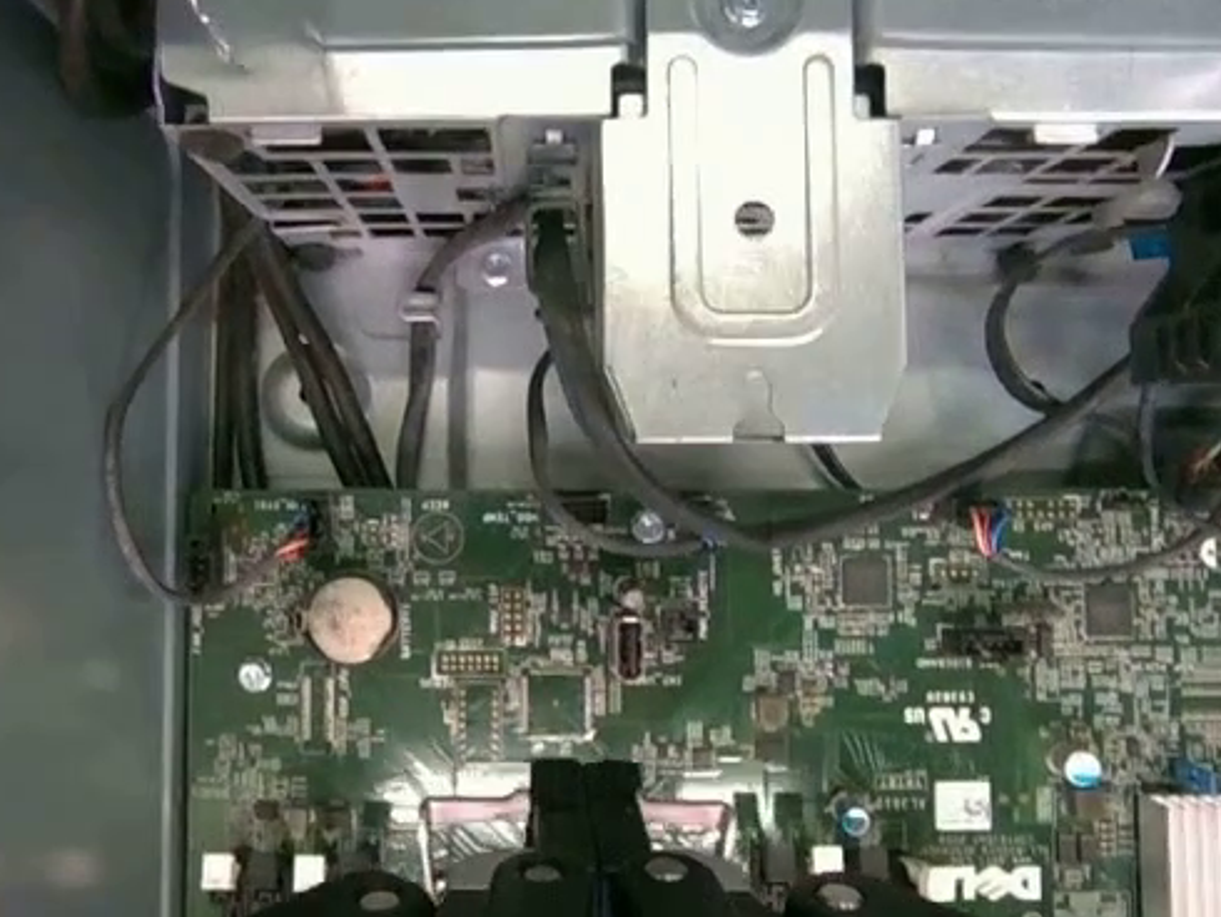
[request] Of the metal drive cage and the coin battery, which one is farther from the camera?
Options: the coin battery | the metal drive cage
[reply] the coin battery
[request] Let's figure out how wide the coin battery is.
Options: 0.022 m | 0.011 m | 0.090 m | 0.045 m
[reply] 0.022 m
